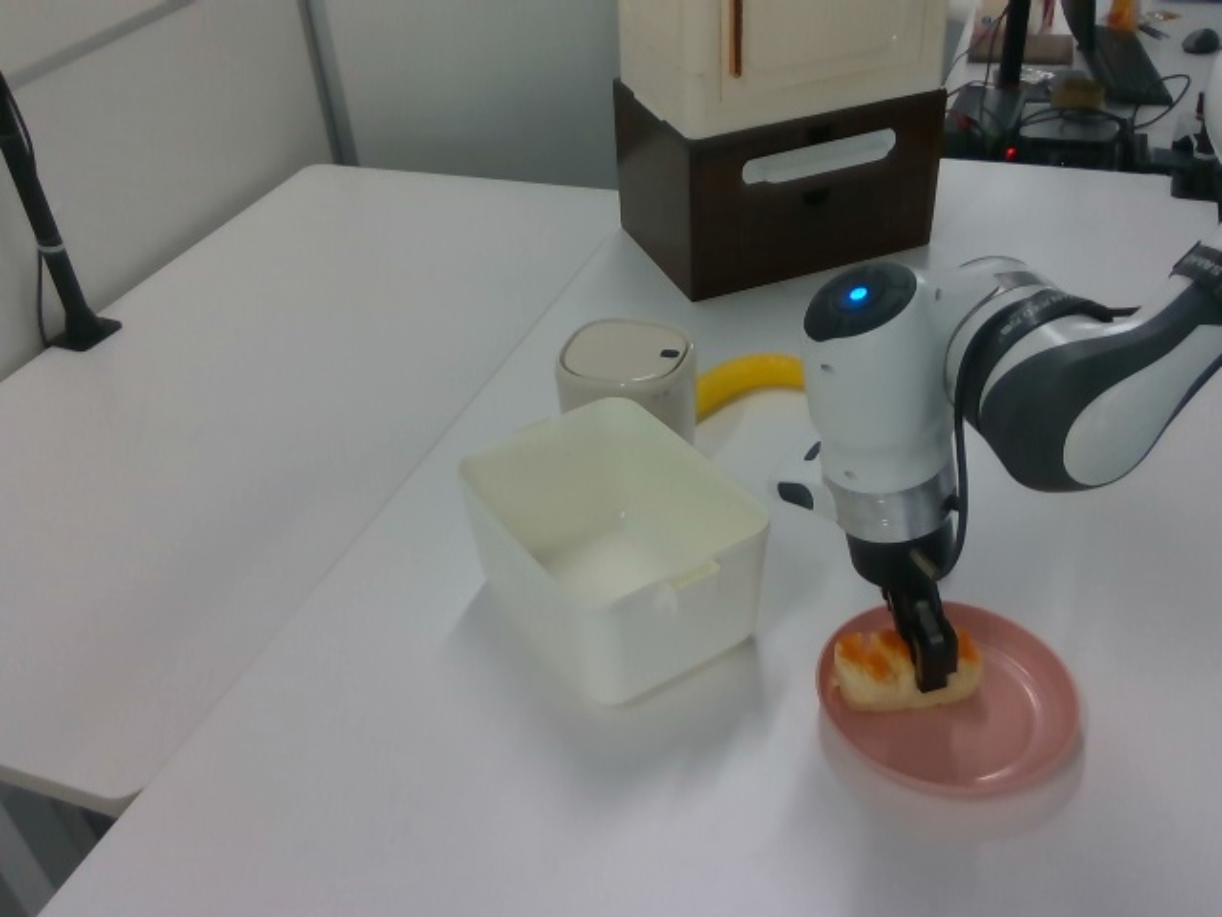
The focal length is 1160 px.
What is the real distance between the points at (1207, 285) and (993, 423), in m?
0.14
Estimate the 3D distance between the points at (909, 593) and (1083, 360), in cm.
23.7
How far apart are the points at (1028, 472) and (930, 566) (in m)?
0.15
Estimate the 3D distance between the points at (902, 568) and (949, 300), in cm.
19.8
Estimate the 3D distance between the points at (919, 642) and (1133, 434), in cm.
23.1
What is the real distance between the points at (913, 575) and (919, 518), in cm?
6.0
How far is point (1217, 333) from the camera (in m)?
0.65
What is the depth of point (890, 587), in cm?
82.5
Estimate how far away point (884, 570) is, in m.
0.81
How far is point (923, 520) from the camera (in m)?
0.77
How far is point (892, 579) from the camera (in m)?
0.82
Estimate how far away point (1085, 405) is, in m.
0.65
